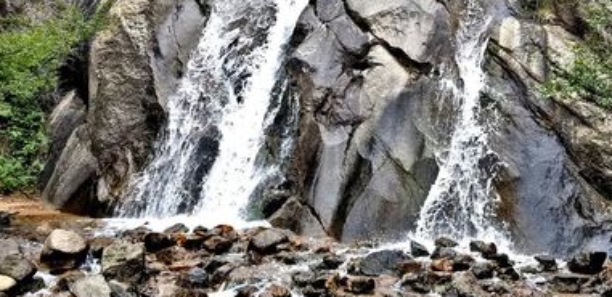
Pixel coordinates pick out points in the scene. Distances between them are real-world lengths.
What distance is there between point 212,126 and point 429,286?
9068 millimetres

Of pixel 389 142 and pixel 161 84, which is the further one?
pixel 161 84

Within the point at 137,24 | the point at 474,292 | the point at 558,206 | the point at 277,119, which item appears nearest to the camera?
the point at 474,292

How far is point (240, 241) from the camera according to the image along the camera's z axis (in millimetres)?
11843

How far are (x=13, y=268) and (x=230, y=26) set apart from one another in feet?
35.1

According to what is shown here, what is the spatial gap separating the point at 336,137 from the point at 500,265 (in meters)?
4.90

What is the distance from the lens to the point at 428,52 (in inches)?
579

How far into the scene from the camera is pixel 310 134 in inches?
563

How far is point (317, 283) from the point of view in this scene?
9279mm

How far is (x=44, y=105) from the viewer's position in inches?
900

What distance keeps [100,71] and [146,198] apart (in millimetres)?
4656

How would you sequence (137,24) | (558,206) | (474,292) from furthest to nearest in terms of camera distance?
(137,24) → (558,206) → (474,292)

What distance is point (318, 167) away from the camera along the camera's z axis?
13661mm

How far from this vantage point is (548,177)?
497 inches

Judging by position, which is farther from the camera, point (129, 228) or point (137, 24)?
point (137, 24)

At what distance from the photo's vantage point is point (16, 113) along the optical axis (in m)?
22.2

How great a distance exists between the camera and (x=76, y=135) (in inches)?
729

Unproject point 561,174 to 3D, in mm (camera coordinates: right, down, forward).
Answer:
(5340, 539, 12593)

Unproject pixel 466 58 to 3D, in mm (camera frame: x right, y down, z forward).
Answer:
(4004, -2241, 15135)

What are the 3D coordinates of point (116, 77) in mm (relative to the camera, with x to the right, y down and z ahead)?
(-5459, -2045, 18220)

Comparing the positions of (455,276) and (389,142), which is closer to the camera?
(455,276)

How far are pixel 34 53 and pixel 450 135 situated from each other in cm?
1022

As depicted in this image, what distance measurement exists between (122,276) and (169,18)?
442 inches
